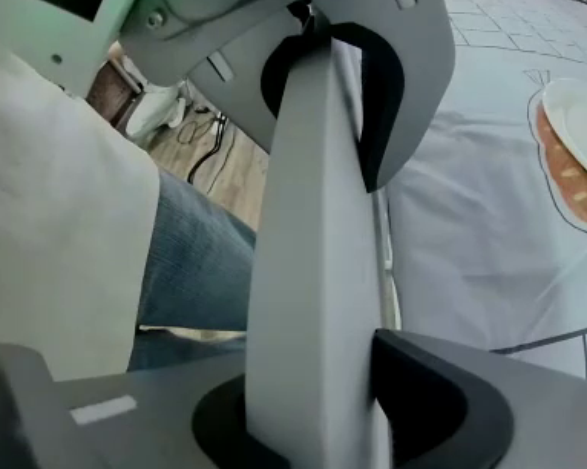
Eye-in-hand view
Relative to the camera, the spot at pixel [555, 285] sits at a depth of 76 mm.
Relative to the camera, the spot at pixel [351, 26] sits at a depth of 56 mm.
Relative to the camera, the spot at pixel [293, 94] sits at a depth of 91 mm.
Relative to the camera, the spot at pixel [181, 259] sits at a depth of 251 mm.
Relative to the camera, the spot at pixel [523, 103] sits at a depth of 115 mm.
